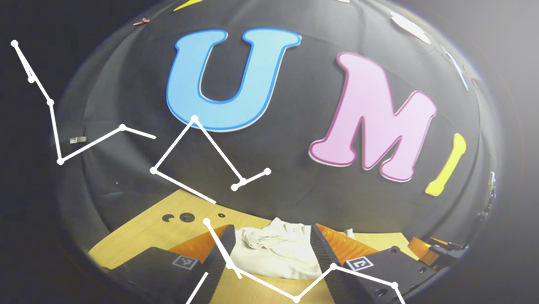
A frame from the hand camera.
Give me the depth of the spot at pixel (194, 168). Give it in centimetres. 41.7
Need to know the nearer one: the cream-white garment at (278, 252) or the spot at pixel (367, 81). spot at pixel (367, 81)
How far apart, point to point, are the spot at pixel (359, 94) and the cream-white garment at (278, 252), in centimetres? 50.9
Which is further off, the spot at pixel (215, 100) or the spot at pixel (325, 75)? spot at pixel (215, 100)
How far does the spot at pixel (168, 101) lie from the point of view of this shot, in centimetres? 32.5
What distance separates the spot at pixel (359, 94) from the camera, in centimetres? 26.4
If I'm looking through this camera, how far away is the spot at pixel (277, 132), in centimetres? 32.9
